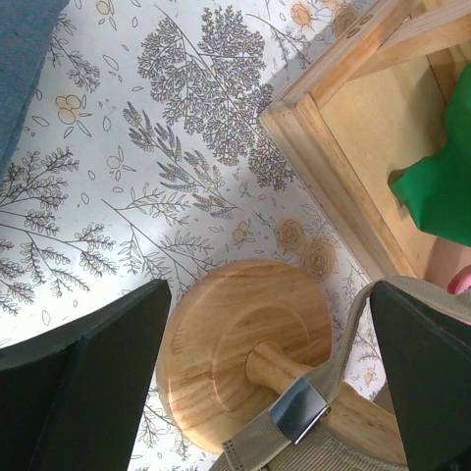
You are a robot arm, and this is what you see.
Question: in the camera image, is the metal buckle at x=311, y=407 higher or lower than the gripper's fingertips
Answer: lower

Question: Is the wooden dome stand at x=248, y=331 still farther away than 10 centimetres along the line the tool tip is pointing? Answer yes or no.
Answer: no

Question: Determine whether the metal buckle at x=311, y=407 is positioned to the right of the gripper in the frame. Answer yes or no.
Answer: yes

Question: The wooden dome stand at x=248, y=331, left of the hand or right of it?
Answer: left

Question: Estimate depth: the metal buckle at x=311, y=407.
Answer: 16.8 centimetres

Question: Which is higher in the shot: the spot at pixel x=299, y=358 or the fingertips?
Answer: the fingertips

